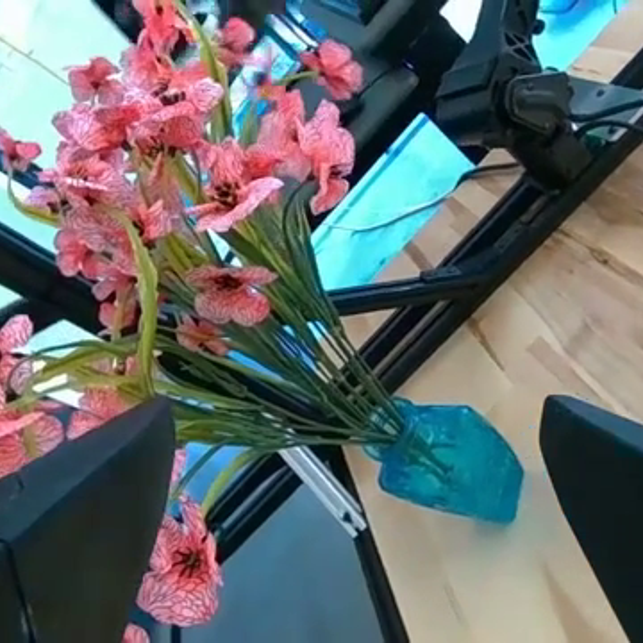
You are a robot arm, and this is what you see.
Would a small leftward step of the gripper, as seen by the wrist camera, shrink its side-to-side gap to the red flower at [225, 302]?
=> Yes
True or false: from the camera, it is false that the blue vase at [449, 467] is right of the red flower at [225, 302]?
=> False
If they were matching objects, which would take up fewer pixels in this wrist-camera shot, the blue vase or the red flower at [225, 302]?
=> The blue vase
If the red flower at [225, 302] and the blue vase were towed in a line straight toward the camera, would the red flower at [225, 302] be in front?
=> Yes
With x increasing rightward, is the step dx from the image centre to the blue vase positive?
=> Yes
Turn the image a quarter turn counterclockwise. Which of the blue vase or the red flower at [225, 302] would then be further left?
=> The red flower
